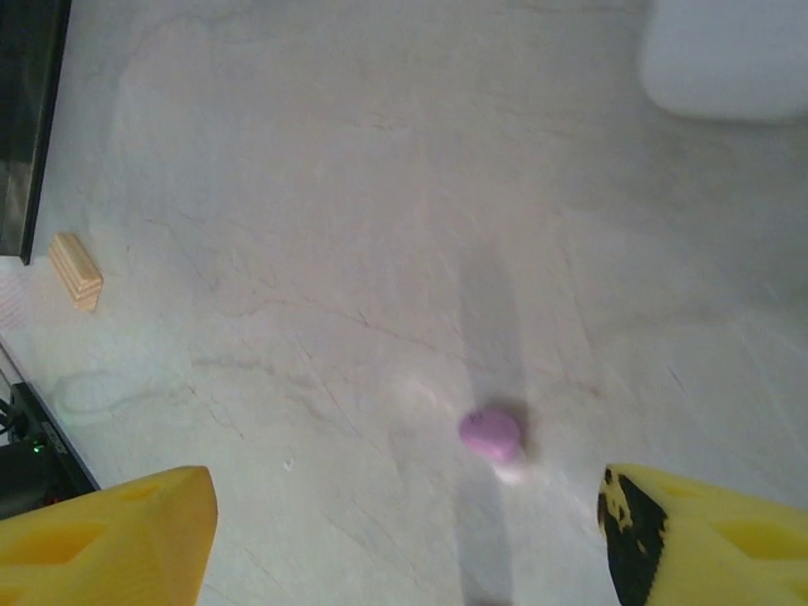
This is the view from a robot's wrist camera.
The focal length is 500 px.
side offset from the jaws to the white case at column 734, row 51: 7.5 cm to the right
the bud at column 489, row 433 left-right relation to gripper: Right
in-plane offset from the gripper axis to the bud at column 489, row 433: 2.9 cm to the right, 4.0 cm down
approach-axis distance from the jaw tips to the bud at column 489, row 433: 6.3 cm
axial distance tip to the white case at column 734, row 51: 5.8 cm
